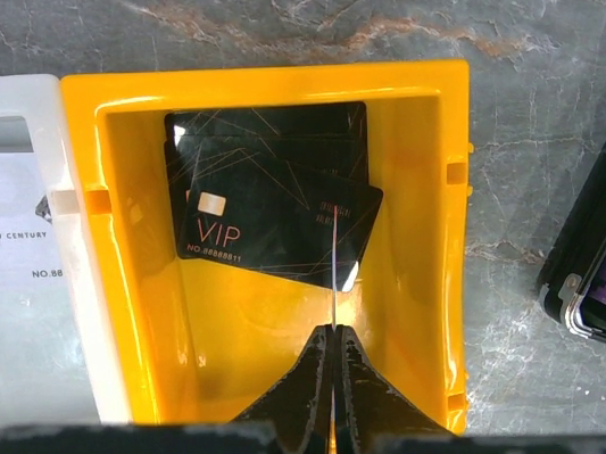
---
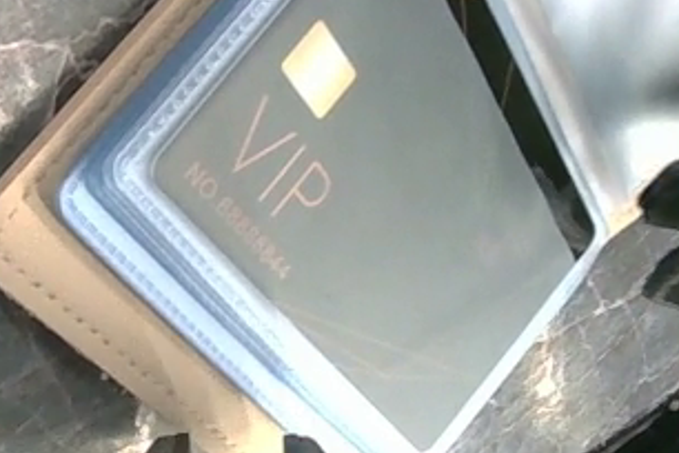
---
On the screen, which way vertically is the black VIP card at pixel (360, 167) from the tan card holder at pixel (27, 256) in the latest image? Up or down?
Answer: up
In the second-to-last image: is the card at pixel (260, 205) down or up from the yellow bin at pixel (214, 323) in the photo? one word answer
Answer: up
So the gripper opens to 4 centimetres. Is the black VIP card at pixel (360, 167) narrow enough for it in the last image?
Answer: no
